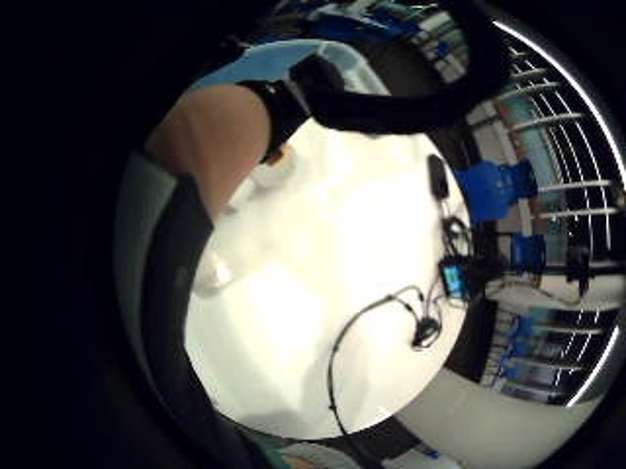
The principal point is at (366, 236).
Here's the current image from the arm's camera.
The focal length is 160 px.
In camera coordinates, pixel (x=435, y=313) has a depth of 36.0 centimetres.
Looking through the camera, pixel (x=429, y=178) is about 39.2 centimetres away.
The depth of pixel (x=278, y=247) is 24.1 centimetres.
